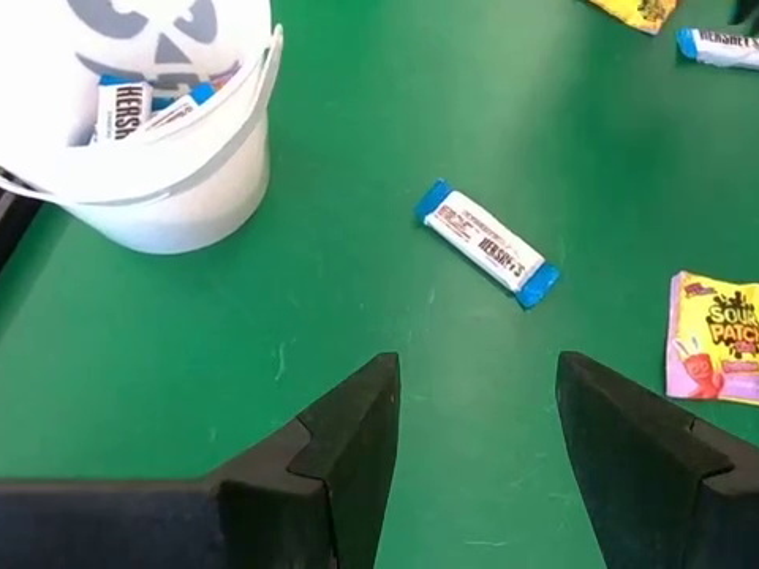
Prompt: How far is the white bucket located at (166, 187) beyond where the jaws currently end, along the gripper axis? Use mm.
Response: 119 millimetres

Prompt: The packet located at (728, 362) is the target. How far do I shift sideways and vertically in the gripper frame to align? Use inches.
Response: 6.3 inches right / 3.5 inches down

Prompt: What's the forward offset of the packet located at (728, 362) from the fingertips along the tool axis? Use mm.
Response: 170 millimetres

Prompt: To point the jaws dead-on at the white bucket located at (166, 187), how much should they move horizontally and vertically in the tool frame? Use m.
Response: 0.125 metres left / 0.022 metres up

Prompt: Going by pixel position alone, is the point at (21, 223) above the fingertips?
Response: yes

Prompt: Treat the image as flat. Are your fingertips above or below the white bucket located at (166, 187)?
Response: below

